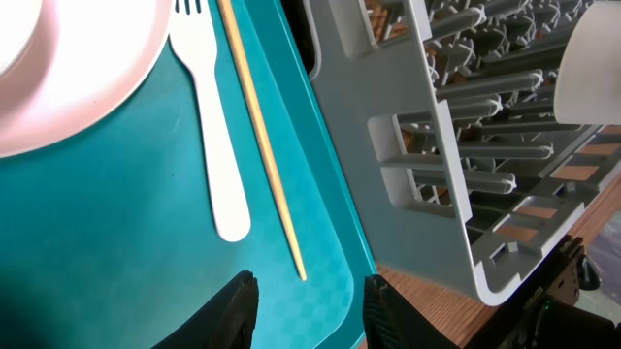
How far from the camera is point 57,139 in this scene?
14.2 cm

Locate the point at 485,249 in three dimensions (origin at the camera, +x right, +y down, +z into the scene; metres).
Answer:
(0.128, 0.055, 0.230)

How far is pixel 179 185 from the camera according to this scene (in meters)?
0.187

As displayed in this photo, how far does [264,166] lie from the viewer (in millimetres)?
212

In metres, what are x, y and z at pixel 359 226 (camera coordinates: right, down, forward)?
(0.037, 0.039, 0.241)

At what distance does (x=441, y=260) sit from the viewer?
19.2 centimetres

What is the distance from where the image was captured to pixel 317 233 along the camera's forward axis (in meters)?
0.240

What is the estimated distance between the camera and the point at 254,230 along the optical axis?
0.699ft

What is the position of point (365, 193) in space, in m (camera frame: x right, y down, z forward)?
(0.038, 0.013, 0.222)

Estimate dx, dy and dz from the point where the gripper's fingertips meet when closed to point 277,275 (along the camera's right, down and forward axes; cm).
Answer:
(-2.3, 3.8, 13.0)

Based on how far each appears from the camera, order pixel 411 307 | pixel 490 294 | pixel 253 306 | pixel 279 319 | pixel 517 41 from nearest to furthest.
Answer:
1. pixel 411 307
2. pixel 253 306
3. pixel 490 294
4. pixel 279 319
5. pixel 517 41

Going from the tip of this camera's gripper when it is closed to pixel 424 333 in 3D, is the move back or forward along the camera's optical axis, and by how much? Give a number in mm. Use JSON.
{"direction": "back", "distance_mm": 35}

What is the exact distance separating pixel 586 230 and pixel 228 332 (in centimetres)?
62.1

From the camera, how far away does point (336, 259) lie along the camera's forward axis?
0.823ft

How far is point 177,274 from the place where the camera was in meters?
0.190

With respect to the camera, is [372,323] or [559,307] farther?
[559,307]

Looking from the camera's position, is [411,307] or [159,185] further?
[159,185]

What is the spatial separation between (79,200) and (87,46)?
0.256 ft

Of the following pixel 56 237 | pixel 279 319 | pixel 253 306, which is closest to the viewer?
pixel 253 306

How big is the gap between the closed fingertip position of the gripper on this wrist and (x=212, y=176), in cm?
11.6

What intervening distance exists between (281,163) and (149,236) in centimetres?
9.3

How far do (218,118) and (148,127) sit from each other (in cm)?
3.8

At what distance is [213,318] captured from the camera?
0.064 m

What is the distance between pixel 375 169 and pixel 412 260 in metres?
0.069

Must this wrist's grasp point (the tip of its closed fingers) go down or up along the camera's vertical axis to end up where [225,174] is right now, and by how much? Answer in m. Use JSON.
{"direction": "up", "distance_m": 0.034}

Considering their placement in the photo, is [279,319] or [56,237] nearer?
[56,237]

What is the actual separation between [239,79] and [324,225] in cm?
12.1
